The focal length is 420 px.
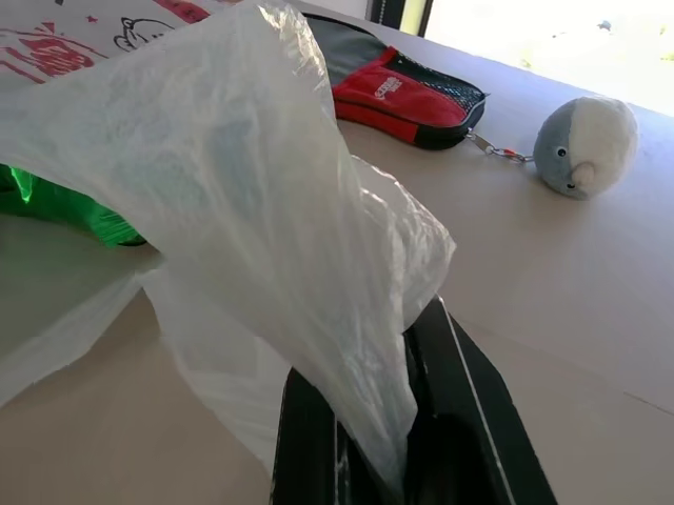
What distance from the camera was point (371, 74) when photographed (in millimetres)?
387

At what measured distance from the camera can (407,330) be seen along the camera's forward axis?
6.7 centimetres

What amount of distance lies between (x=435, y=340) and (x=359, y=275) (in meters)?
0.016

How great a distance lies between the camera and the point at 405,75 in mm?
393

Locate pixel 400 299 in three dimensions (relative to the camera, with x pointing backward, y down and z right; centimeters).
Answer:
(-6.6, 0.8, 1.1)

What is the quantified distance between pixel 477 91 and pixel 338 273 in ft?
1.305

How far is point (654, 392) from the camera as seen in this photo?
21.8cm

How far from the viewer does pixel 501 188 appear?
340mm

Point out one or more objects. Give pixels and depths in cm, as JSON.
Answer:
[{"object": "small grey plush toy", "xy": [585, 142], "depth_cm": 31.4}]

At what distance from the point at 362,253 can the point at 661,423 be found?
23.2cm

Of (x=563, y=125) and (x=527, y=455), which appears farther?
(x=563, y=125)

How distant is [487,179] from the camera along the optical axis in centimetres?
34.7

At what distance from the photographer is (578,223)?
31.7 cm

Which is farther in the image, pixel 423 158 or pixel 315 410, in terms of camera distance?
pixel 423 158

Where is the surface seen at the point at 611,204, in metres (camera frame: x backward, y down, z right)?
(-0.339, -0.039, 0.232)

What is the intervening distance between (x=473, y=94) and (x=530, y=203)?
12.9 centimetres

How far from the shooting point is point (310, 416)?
59 mm
